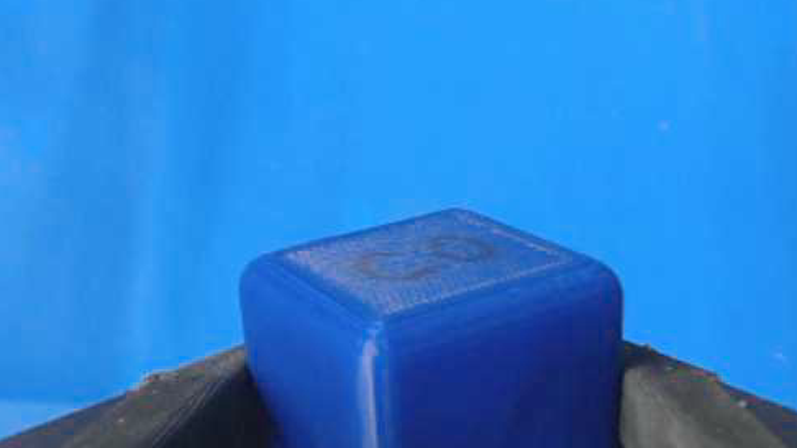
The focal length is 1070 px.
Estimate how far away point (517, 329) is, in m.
0.120
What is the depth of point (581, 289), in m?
0.125
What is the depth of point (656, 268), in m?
0.433
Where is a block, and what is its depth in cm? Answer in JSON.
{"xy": [433, 404], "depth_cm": 11.6}
